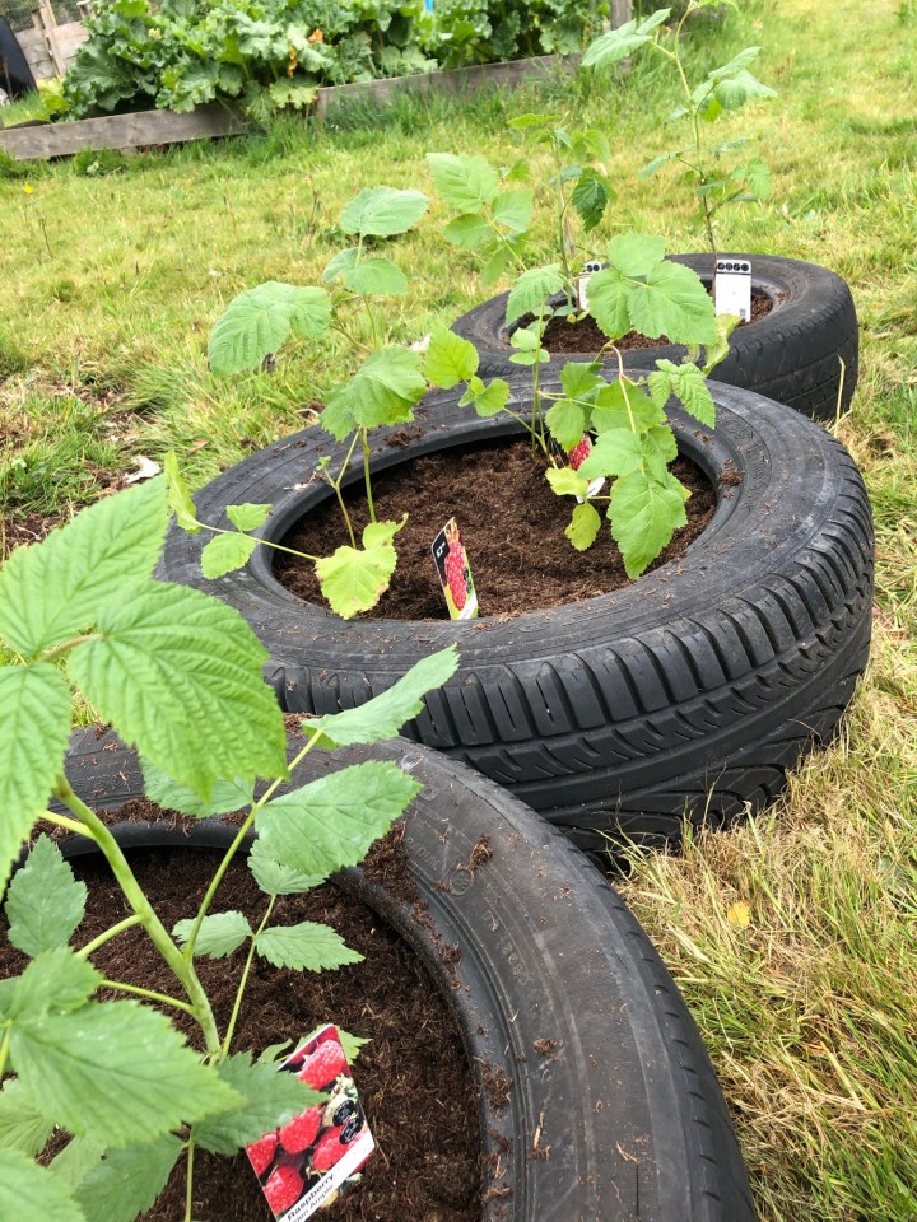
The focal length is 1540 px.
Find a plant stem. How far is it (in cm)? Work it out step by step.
Position in the image: (145, 912)
Opposite edges: (64, 777), (219, 1046)
Span in pixels = √((219 - 64)² + (1046 - 777)²) = 310 px
Physical span ≈ 16.5 cm
Depth = focal length × physical span / span in pixels = 1540 × 16.5 / 310 = 82.0 cm
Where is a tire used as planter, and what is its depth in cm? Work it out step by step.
Position in the image: (613, 656)
Opposite edges: (159, 574), (867, 640)
Span in pixels = √((867 - 159)² + (640 - 574)²) = 711 px
Physical span ≈ 56.6 cm
Depth = focal length × physical span / span in pixels = 1540 × 56.6 / 711 = 122.6 cm
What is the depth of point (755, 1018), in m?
1.114
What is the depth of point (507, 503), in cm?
152.0
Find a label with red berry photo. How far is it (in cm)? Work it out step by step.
Position in the image: (455, 573)
Opposite edges: (446, 523), (465, 619)
Span in pixels = √((465 - 446)² + (619 - 523)²) = 98 px
Physical span ≈ 8.4 cm
Depth = focal length × physical span / span in pixels = 1540 × 8.4 / 98 = 132.0 cm
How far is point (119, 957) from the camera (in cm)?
104.6
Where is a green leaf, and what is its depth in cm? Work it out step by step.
Position in the image: (116, 1073)
Opposite edges: (12, 1048), (236, 1104)
Span in pixels = √((236 - 12)² + (1104 - 1048)²) = 231 px
Physical span ≈ 10.9 cm
Depth = focal length × physical span / span in pixels = 1540 × 10.9 / 231 = 72.7 cm
